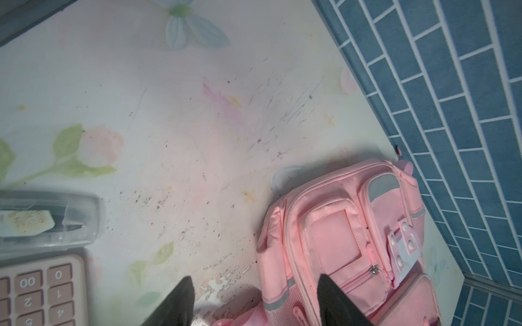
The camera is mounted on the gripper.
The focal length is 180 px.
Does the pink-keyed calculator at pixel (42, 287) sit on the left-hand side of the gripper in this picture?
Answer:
yes
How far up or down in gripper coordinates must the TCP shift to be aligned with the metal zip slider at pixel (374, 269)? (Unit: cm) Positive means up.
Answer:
-15.4
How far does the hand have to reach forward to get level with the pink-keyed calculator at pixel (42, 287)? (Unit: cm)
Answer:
5.6
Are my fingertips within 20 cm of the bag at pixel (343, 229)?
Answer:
no
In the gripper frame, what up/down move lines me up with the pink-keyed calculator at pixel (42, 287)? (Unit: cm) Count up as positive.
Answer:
-8.1
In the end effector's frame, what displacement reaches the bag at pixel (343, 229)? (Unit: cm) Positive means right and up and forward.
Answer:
[14.3, -10.7, 15.8]
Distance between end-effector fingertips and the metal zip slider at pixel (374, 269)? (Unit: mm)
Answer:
273
